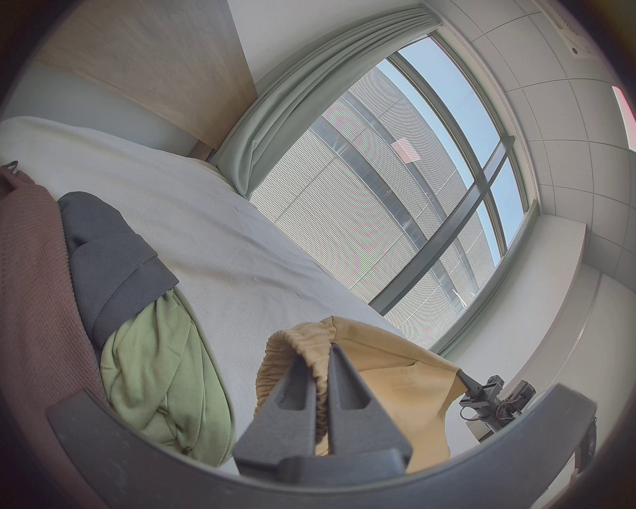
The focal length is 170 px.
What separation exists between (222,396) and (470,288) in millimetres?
2229

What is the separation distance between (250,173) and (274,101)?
402mm

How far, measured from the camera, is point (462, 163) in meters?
1.176

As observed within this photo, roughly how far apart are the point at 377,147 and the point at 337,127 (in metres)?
0.311

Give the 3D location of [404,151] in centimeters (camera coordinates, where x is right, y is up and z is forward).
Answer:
(63.8, 76.6, 106.8)

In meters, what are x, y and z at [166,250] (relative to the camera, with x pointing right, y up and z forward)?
(-0.206, 0.006, 0.186)

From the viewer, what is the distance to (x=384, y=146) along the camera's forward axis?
1.035 m

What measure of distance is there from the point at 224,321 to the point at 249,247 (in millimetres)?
262

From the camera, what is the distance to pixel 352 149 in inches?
39.54

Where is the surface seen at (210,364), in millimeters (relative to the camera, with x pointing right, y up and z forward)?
(-92, -94, 116)

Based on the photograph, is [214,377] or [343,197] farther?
[343,197]

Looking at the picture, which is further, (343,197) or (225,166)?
(343,197)

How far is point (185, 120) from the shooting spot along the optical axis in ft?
1.465

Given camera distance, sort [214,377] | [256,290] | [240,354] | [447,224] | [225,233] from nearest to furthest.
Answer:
[214,377]
[240,354]
[256,290]
[225,233]
[447,224]

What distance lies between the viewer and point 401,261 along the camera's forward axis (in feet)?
4.442

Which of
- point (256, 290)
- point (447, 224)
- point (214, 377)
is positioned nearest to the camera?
point (214, 377)

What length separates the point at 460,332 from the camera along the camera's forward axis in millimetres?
1408

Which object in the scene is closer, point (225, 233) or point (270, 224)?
point (225, 233)

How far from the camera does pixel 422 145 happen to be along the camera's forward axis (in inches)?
42.40

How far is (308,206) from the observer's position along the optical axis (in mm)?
1066

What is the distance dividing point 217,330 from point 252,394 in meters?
0.084

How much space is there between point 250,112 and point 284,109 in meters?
0.179

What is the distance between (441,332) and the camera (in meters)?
1.539
